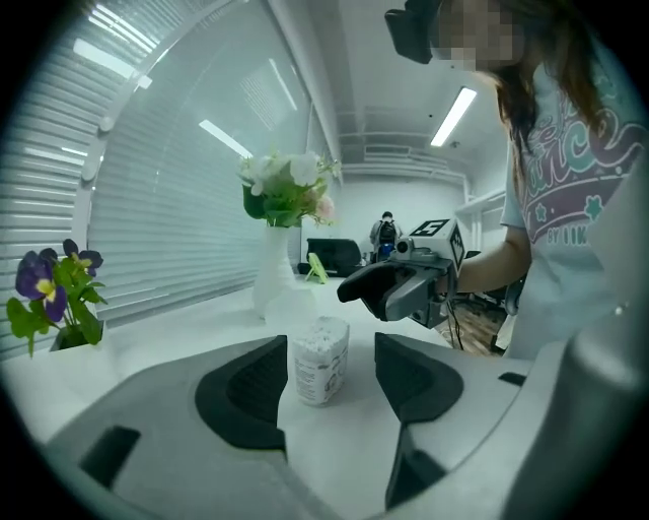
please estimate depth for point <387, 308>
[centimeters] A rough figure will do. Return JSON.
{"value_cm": 13}
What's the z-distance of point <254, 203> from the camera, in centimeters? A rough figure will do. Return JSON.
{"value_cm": 26}
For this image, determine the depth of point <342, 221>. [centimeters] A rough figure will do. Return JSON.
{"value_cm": 316}
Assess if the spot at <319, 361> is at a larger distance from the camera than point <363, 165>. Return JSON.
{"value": false}
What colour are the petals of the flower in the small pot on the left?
Purple and yellow
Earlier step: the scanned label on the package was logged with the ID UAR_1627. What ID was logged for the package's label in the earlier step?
The logged ID was UAR_1627.
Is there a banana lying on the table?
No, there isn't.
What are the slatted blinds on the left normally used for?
Blocking or controlling light from a window
